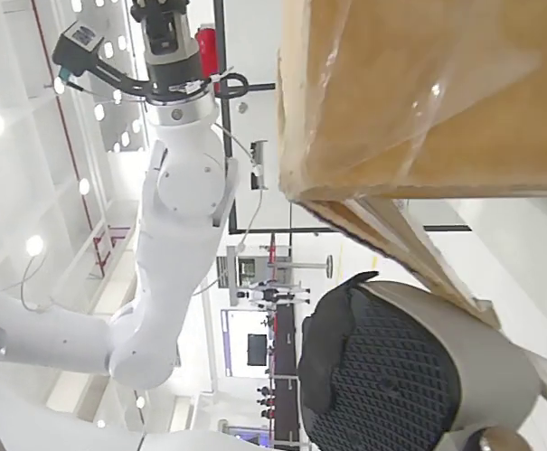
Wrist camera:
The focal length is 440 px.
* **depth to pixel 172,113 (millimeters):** 468
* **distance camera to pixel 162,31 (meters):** 0.400
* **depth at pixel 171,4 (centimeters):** 39.7
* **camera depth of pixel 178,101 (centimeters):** 45.5
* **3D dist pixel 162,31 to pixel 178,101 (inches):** 3.0
